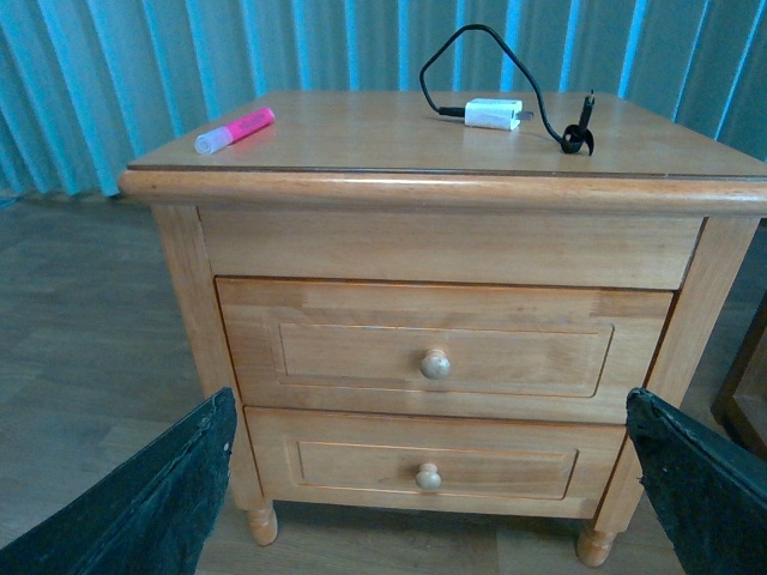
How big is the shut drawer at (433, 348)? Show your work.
Physical size ≈ 36.2 cm
Opposite edges: (229, 339), (650, 358)
Size in pixels = √((650 − 229)² + (358 − 339)²) = 421 px
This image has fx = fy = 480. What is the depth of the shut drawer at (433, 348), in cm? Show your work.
Depth = focal length × physical size / size in pixels = 480 × 36.2 / 421 = 41.3 cm
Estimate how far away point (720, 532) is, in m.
0.076
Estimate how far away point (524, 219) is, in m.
0.338
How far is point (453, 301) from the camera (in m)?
0.381
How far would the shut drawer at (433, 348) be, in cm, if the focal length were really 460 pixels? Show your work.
Depth = focal length × physical size / size in pixels = 460 × 36.2 / 421 = 39.6 cm
